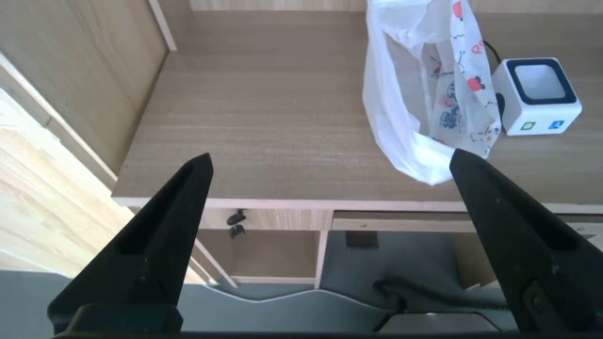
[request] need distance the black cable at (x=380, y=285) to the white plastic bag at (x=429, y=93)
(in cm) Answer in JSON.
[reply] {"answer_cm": 72.7}
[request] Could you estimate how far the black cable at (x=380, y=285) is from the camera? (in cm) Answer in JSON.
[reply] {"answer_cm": 104.1}
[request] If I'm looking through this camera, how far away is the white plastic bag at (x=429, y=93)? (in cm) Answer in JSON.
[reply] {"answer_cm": 52.7}
